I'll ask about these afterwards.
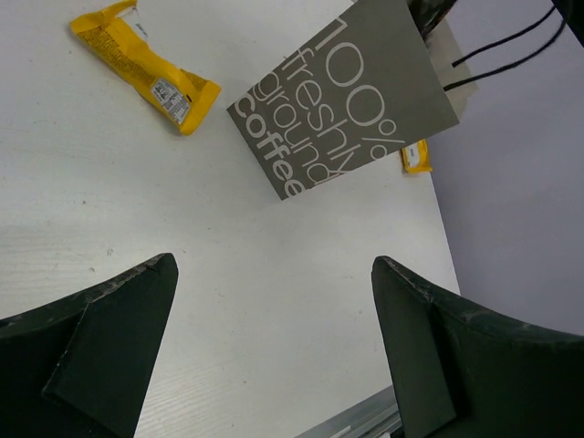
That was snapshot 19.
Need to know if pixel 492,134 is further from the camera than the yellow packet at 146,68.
Yes
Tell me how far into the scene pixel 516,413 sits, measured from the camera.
61 millimeters
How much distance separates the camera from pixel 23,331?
69 millimeters
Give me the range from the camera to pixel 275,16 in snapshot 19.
534 millimeters
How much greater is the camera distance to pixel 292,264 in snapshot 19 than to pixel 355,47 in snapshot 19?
120 millimeters
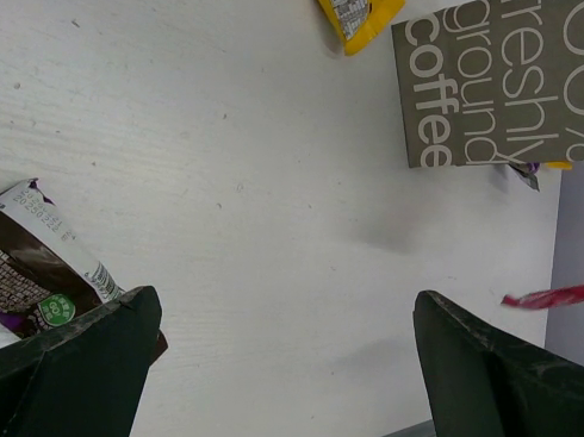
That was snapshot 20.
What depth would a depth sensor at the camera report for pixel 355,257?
390 millimeters
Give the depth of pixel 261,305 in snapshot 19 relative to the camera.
383 millimeters
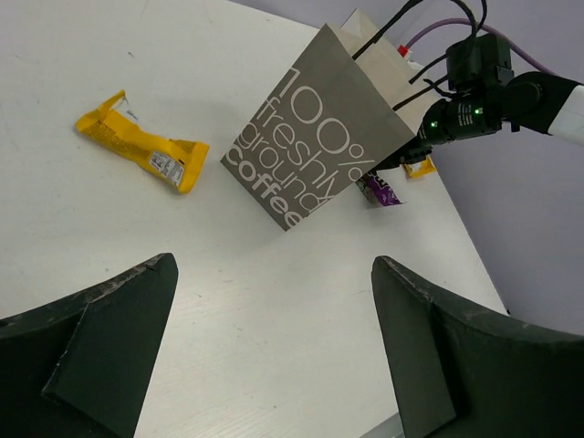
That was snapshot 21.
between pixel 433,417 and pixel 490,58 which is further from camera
Pixel 490,58
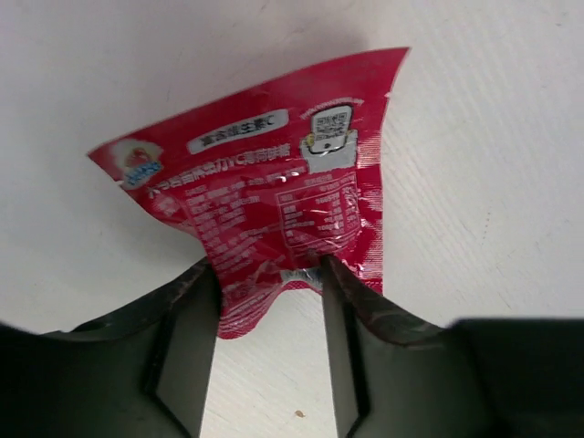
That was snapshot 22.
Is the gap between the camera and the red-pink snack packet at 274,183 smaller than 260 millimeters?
Yes
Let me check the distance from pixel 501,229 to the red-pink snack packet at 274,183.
109 millimeters
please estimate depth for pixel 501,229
157 millimeters
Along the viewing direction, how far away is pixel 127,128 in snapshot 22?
125 millimeters
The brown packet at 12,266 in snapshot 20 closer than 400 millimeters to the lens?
Yes
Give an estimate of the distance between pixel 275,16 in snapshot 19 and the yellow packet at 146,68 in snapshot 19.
289 millimeters
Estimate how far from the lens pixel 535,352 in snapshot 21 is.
53 millimeters
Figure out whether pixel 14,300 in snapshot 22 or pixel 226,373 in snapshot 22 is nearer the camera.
Pixel 14,300 in snapshot 22
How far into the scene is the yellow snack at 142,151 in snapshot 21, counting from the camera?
388 millimeters
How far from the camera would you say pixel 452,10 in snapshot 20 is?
371 millimeters
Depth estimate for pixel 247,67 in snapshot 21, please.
579 millimeters
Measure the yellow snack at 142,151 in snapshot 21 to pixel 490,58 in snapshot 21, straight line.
425 millimeters
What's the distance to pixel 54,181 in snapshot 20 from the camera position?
228 millimeters
